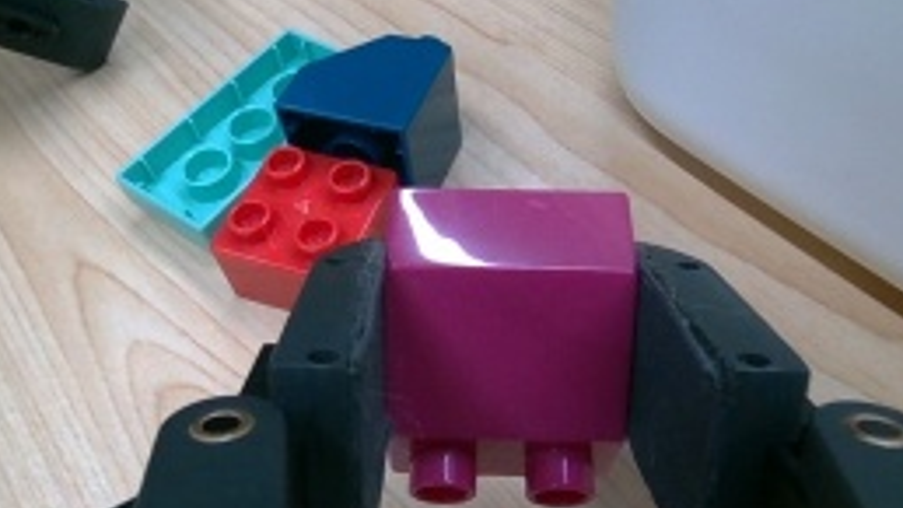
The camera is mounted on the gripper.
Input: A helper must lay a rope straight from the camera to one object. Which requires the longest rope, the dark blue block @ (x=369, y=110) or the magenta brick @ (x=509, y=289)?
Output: The dark blue block.
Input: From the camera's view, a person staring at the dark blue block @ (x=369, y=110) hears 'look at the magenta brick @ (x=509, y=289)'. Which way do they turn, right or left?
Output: Right.
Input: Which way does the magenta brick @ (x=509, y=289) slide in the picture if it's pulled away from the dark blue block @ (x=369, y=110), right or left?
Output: Right.
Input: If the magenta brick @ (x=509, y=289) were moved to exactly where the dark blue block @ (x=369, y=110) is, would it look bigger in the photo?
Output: No.
